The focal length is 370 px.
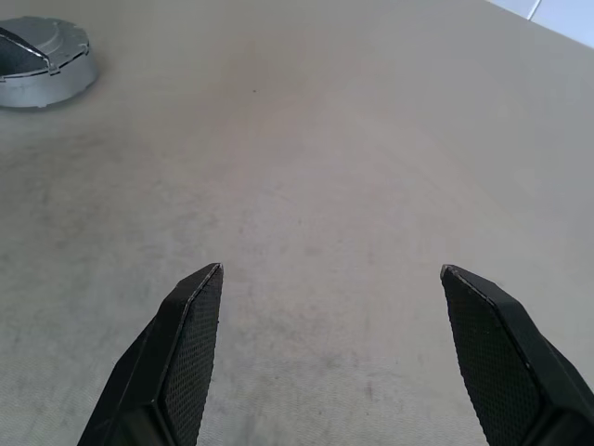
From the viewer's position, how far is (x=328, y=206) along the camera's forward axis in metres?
0.24

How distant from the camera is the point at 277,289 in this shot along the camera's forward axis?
0.20 metres

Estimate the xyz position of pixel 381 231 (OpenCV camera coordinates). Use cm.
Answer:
(5.7, 0.6, 23.4)

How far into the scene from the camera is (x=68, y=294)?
0.19 meters

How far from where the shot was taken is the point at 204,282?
3.63 inches

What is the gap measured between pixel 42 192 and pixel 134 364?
0.21m

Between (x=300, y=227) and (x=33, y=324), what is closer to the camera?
(x=33, y=324)

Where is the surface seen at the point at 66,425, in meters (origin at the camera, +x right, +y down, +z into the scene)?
(-0.098, 0.088, 0.157)

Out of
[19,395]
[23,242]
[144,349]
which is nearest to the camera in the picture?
[144,349]

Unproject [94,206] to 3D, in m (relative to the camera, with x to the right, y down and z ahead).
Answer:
(-0.124, -0.010, 0.227)

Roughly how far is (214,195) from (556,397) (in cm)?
20.9

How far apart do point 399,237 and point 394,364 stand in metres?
0.08

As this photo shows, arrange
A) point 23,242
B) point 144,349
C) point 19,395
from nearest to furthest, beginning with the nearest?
1. point 144,349
2. point 19,395
3. point 23,242

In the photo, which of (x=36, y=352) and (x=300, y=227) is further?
(x=300, y=227)

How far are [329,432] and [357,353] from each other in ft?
0.13

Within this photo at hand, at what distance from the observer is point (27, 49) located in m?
0.26

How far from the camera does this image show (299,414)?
0.16 meters

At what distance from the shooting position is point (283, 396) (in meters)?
0.17

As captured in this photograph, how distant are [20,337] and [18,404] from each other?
31 millimetres

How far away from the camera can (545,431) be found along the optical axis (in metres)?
0.06

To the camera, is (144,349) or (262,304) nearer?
(144,349)

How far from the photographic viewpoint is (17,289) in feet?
0.62

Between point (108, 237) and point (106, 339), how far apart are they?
0.207ft
